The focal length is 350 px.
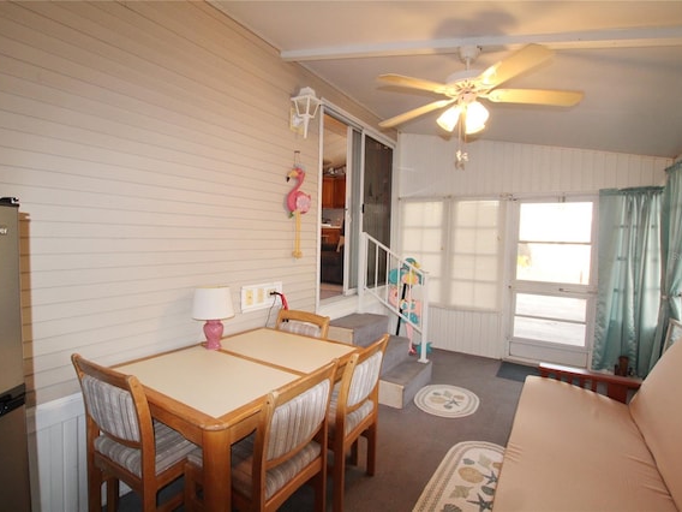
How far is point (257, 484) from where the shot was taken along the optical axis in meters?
1.31

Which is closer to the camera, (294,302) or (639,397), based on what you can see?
(639,397)

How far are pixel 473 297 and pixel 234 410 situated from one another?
3.98 metres

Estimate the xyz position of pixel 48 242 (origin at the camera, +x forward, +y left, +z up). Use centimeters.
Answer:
(153, 132, 6)

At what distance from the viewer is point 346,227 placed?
3.99 m

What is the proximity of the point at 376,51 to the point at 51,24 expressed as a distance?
6.08 ft

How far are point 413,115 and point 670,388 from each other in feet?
6.91

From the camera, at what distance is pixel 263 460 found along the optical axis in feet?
4.24

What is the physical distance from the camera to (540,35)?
2067mm

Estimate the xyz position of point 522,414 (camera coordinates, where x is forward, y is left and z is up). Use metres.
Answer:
(2.13, -1.09, -0.95)

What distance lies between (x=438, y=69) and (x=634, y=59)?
3.94ft

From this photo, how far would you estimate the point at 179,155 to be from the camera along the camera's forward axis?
2.07 m

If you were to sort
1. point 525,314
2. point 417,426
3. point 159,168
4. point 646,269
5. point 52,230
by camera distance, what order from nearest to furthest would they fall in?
point 52,230 → point 159,168 → point 417,426 → point 646,269 → point 525,314

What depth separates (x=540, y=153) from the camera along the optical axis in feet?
13.9

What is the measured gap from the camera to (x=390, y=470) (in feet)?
7.41

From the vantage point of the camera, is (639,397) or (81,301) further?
(639,397)

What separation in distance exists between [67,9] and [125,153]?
647 mm

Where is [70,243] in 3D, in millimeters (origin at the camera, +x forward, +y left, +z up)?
(1606, 1283, 59)

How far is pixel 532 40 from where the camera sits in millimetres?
2095

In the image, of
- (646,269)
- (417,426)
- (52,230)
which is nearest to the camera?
(52,230)

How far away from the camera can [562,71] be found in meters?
2.40

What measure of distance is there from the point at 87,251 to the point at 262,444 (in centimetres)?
126

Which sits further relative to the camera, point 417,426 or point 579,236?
point 579,236
